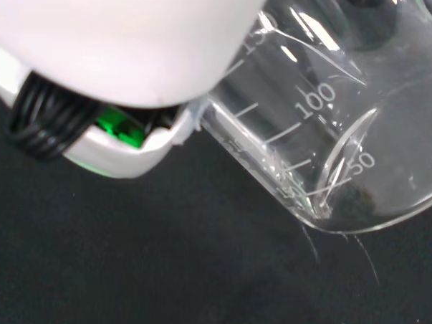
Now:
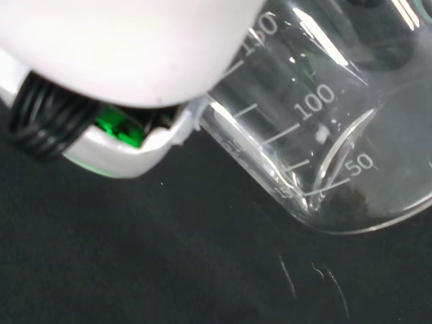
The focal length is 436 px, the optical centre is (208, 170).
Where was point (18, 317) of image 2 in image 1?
[17, 298]
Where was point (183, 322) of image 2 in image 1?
[195, 301]
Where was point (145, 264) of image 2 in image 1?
[151, 240]
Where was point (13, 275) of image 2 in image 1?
[10, 253]
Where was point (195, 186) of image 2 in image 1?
[203, 156]
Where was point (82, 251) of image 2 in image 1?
[83, 227]
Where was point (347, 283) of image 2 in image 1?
[373, 257]
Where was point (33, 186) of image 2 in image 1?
[28, 159]
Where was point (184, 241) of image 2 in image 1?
[192, 215]
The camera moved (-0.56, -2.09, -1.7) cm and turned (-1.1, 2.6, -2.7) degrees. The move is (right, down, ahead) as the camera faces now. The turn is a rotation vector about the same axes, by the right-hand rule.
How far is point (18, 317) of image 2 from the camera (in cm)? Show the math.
In image 1: (17, 298)
Lens distortion: small
Without the rotation = (17, 298) rotated by (1.1, -2.6, 2.7) degrees = (-12, 282)
Parallax in y = 282 - 317 = -35 px
Pixels from centre = 282 - 170 = 112 px
Depth = (focal length * move down - pixels from centre * move ahead) / parallax = (436 * (-2.09) - 112 * (-1.7)) / (-35) = (-911.24 - (-190.4)) / (-35) = -720.84 / (-35) = 20.6 cm
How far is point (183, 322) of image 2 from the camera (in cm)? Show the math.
In image 1: (195, 301)
Lens distortion: small
Without the rotation = (195, 301) rotated by (1.1, -2.6, 2.7) degrees = (169, 291)
Parallax in y = 291 - 322 = -31 px
Pixels from centre = 291 - 170 = 121 px
Depth = (focal length * move down - pixels from centre * move ahead) / parallax = (436 * (-2.09) - 121 * (-1.7)) / (-31) = (-911.24 - (-205.7)) / (-31) = -705.54 / (-31) = 22.8 cm
